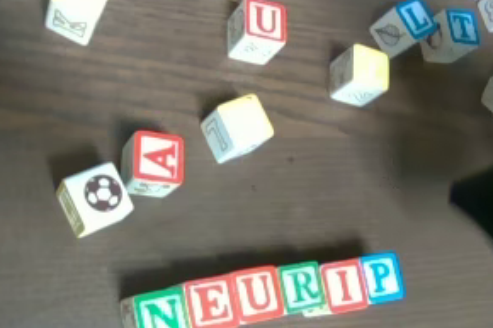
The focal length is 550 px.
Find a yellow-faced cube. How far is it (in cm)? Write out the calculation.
Pixel: (359, 67)
Endpoints: (358, 45), (358, 106)
Apparent size = 106 - 45 = 61 px
True size: about 4.4 cm
Depth = focal length * true size / apparent size = 550 * 4.4 / 61 = 39.7 cm
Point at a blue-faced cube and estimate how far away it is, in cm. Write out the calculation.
Pixel: (446, 46)
Endpoints: (447, 11), (452, 62)
Apparent size = sqrt((452 - 447)^2 + (62 - 11)^2) = 51 px
True size: about 4.1 cm
Depth = focal length * true size / apparent size = 550 * 4.1 / 51 = 44.2 cm
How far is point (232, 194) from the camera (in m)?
0.365
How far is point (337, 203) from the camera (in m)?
0.391
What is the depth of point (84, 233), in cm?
31.0
